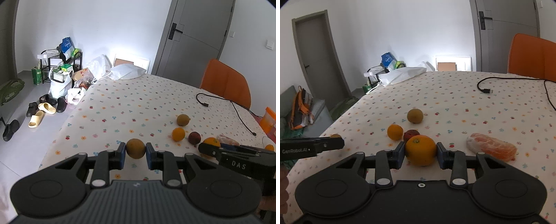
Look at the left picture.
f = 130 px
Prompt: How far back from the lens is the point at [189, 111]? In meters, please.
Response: 0.332 meters

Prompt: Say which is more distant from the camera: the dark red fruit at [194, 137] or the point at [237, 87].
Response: the point at [237, 87]

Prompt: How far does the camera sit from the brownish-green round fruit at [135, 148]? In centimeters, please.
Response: 13.7 centimeters

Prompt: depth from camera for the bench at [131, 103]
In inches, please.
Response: 11.6 inches

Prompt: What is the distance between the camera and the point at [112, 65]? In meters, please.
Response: 1.607 meters

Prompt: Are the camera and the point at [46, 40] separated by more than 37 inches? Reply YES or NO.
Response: YES

